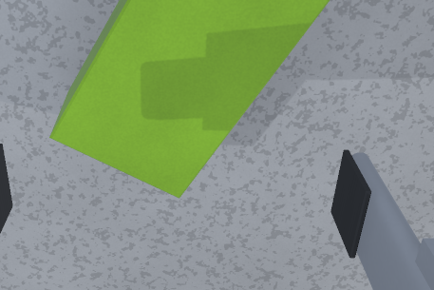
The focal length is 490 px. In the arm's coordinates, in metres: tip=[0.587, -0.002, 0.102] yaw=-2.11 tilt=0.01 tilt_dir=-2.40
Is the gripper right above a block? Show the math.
Block: pixel (186, 49)
Going straight down, the gripper lands at: (172, 99)
Error right in the image ~ 0.004 m
Error up in the image ~ 0.016 m
Image right, in the arm's axes = (cos(yaw), sin(yaw)) = (cos(-2.11), sin(-2.11)) = (-0.513, -0.858)
Image up, in the arm's axes = (-sin(yaw), cos(yaw)) = (0.858, -0.513)
Move = error right * image right + error up * image up = 0.004 * (-0.513, -0.858) + 0.016 * (0.858, -0.513) = (0.012, -0.012) m
Target = tip + move = (0.587, -0.002) + (0.012, -0.012) = (0.599, -0.014) m
Distance to move = sqrt(0.012**2 + (-0.012)**2) = 0.017 m
Lined up (within 0.02 m)? 0.017 < 0.02, so yes
